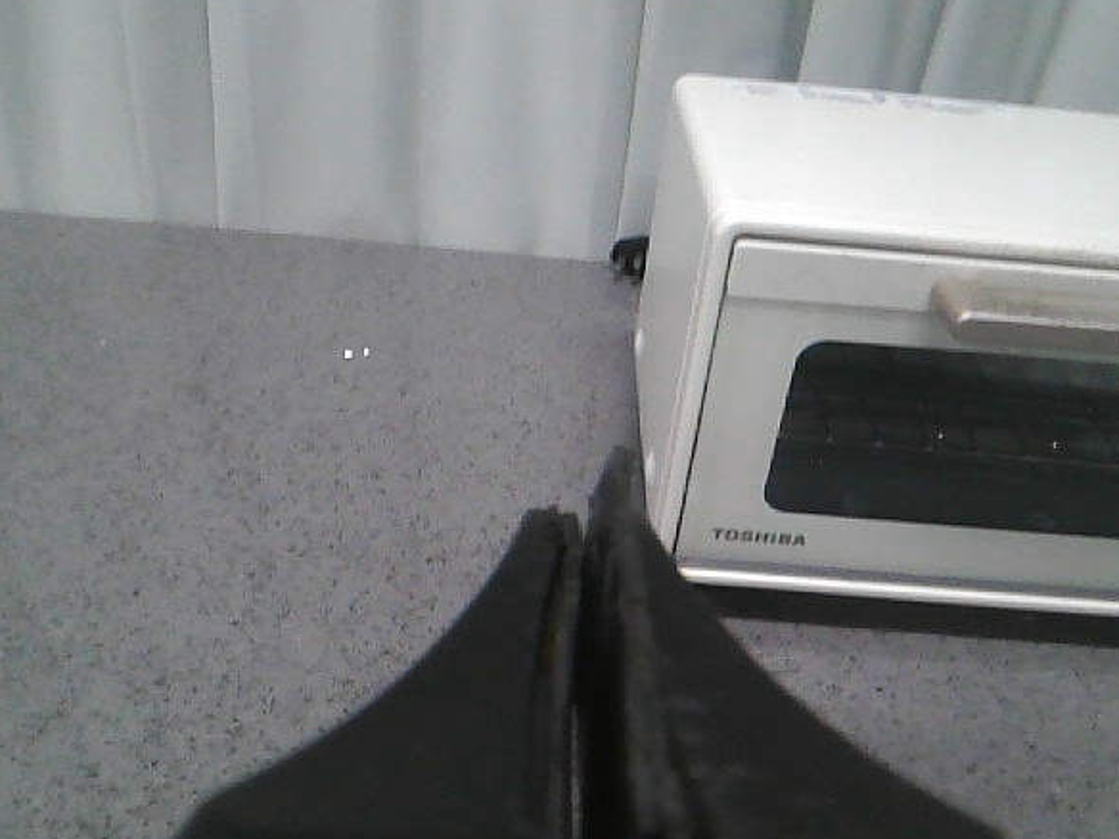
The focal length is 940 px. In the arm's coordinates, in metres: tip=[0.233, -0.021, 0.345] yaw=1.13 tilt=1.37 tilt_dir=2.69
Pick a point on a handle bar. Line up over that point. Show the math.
Handle bar: pixel (1064, 305)
Where the gripper would land: (592, 638)
Error right in the image ≈ 0.168 m
Error up in the image ≈ 0.207 m
Image right, in the arm's axes = (cos(yaw), sin(yaw)) = (cos(1.13), sin(1.13)) = (0.427, 0.904)
Image up, in the arm's axes = (-sin(yaw), cos(yaw)) = (-0.904, 0.427)
Move = error right × image right + error up × image up = 0.168 × (0.427, 0.904) + 0.207 × (-0.904, 0.427) = (-0.115, 0.240) m
Goal = tip + move = (0.233, -0.021) + (-0.115, 0.240) = (0.118, 0.219) m
Distance to move = √((-0.115)² + 0.240²) = 0.266 m
Lined up to begin with (within 0.02 m)? 0.266 ≥ 0.02, so no
